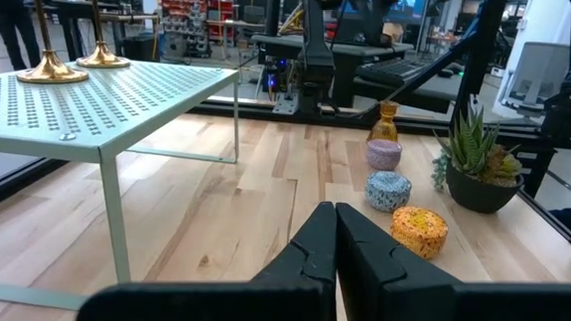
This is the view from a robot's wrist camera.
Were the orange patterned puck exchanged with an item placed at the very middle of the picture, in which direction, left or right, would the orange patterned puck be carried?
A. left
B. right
A
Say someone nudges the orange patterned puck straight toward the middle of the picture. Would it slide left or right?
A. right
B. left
B
